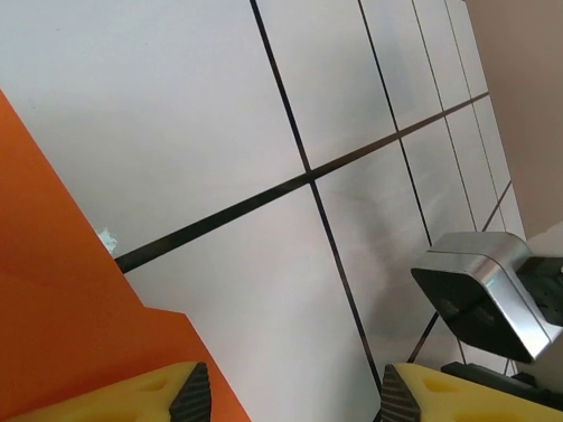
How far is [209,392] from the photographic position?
99mm

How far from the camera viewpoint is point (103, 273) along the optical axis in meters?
0.089

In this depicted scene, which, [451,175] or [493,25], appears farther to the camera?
[493,25]

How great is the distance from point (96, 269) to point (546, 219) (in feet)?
1.892

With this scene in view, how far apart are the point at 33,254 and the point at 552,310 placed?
148 millimetres

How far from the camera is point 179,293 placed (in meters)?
0.111

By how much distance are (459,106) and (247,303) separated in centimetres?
30.4

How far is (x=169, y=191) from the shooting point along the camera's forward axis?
115mm

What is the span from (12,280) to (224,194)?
6.5 centimetres

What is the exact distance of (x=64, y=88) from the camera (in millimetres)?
98

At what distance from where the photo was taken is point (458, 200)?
12.35 inches

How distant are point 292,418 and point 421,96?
0.745 ft

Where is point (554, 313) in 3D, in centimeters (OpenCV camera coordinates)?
(8.9, 3.4, 14.1)

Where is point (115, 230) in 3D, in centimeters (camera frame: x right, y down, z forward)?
(-3.8, 0.4, 10.1)

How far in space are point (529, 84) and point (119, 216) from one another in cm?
53.5

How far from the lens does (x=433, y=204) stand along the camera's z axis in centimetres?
27.1

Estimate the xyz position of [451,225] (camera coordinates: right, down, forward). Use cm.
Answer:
(11.3, 1.0, 29.2)

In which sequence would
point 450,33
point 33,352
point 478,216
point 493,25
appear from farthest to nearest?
1. point 493,25
2. point 450,33
3. point 478,216
4. point 33,352

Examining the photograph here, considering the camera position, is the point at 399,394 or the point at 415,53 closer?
the point at 399,394

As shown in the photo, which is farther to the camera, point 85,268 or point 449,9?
point 449,9

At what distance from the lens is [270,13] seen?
167mm

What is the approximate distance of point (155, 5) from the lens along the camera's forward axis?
123 mm

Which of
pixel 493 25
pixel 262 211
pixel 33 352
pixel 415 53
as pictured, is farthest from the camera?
pixel 493 25
